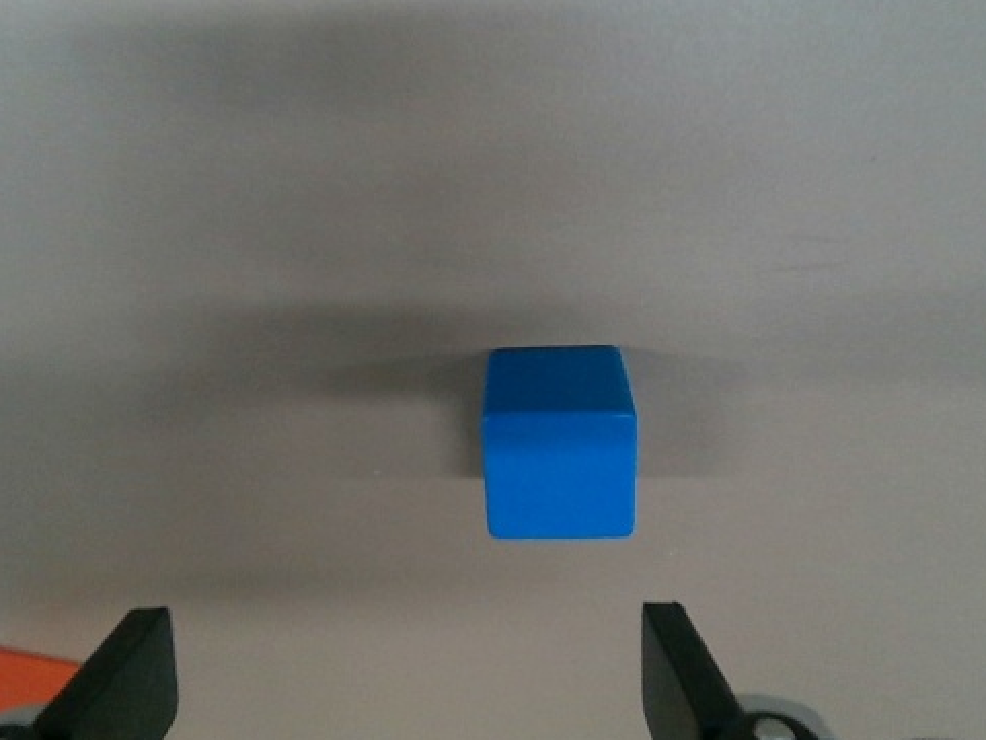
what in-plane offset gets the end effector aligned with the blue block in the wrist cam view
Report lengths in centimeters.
The move is 4.4 centimetres to the right and 2.3 centimetres up.

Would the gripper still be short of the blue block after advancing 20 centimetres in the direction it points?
No.

